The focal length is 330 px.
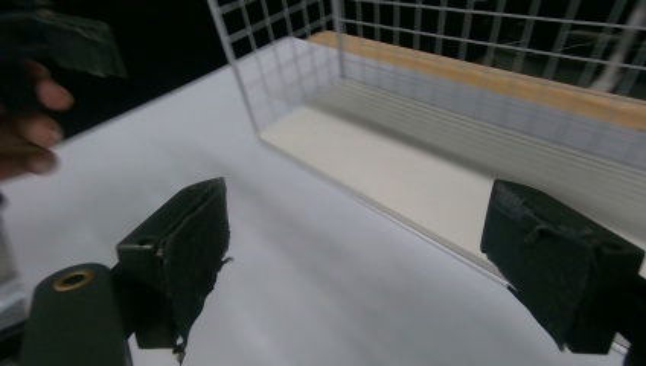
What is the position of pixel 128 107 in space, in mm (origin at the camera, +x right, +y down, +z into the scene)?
(-336, -130, 572)

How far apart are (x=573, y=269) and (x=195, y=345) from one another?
23.9cm

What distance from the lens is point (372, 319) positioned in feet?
0.752

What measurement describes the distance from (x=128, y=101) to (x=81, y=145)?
0.480 ft

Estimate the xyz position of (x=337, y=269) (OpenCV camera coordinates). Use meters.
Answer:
(0.012, 0.068, 0.261)

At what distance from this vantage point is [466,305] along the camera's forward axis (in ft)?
0.744

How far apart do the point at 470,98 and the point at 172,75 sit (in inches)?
19.88

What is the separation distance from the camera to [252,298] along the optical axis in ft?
0.832

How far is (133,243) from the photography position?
6.2 centimetres

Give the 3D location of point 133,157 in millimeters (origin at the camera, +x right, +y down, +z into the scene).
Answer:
(-236, -31, 412)

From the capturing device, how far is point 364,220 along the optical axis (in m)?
0.293

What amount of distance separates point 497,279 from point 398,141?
6.38 inches

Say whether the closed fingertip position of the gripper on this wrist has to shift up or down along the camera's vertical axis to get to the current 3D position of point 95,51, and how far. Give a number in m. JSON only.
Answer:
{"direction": "up", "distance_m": 0.070}

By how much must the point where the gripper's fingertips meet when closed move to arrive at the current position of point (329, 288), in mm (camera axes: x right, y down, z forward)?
(-3, 74, 138)

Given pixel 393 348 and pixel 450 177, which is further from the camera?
pixel 450 177

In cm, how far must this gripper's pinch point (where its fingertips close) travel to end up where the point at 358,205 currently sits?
19.6

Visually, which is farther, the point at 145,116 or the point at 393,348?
the point at 145,116

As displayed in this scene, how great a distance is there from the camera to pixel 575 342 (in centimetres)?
6.5

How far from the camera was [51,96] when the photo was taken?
0.578ft

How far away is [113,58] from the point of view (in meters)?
0.160

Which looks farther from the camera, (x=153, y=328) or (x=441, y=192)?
(x=441, y=192)

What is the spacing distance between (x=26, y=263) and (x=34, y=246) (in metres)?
0.020

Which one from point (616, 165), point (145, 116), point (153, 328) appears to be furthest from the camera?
point (145, 116)

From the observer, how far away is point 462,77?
1.438 feet

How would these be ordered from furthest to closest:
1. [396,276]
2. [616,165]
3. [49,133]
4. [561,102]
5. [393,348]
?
[561,102]
[616,165]
[396,276]
[393,348]
[49,133]

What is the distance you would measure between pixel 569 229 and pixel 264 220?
0.869ft

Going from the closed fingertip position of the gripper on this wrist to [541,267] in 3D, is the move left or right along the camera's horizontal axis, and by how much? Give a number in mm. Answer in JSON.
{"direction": "right", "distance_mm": 39}
